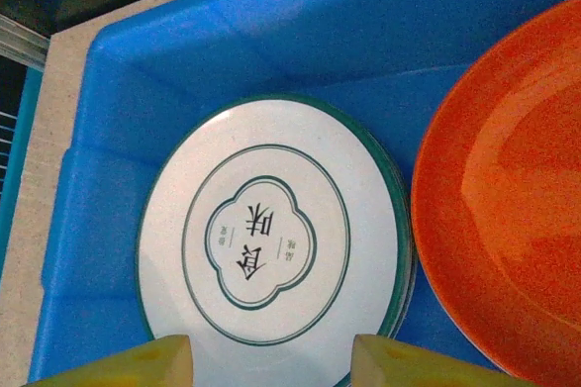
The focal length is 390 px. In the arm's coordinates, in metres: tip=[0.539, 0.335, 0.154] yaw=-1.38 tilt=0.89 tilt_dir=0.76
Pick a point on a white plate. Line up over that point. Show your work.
White plate: at (272, 251)
Spot straight below the gripper: (410, 329)
Error right in the image ≈ -0.063 m
Error up in the image ≈ 0.043 m
Image right, in the arm's axes = (cos(yaw), sin(yaw)) = (cos(-1.38), sin(-1.38)) = (0.190, -0.982)
Image up, in the arm's axes = (-sin(yaw), cos(yaw)) = (0.982, 0.190)
Move = error right × image right + error up × image up = -0.063 × (0.190, -0.982) + 0.043 × (0.982, 0.190) = (0.030, 0.070) m
Target = tip + move = (0.539, 0.335) + (0.030, 0.070) = (0.569, 0.405) m
Distance to move = √(0.030² + 0.070²) = 0.076 m
Lined up before moving (within 0.02 m)? 0.076 ≥ 0.02, so no
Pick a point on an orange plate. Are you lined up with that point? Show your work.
Orange plate: at (502, 207)
Spot straight below the gripper: (410, 329)
Error right in the image ≈ 0.050 m
Error up in the image ≈ 0.052 m
Image right, in the arm's axes = (cos(yaw), sin(yaw)) = (cos(-1.38), sin(-1.38)) = (0.190, -0.982)
Image up, in the arm's axes = (-sin(yaw), cos(yaw)) = (0.982, 0.190)
Move = error right × image right + error up × image up = 0.050 × (0.190, -0.982) + 0.052 × (0.982, 0.190) = (0.061, -0.039) m
Target = tip + move = (0.539, 0.335) + (0.061, -0.039) = (0.600, 0.296) m
Distance to move = √(0.061² + (-0.039)²) = 0.072 m
Lined up (within 0.02 m)? 0.072 ≥ 0.02, so no
